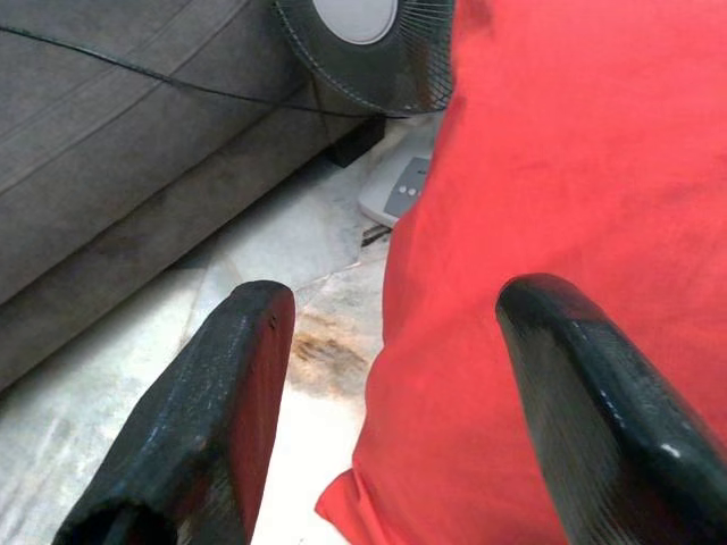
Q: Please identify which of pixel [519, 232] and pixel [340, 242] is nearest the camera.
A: pixel [519, 232]
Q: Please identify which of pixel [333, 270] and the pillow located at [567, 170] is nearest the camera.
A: the pillow located at [567, 170]
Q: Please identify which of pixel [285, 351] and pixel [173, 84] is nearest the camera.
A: pixel [285, 351]
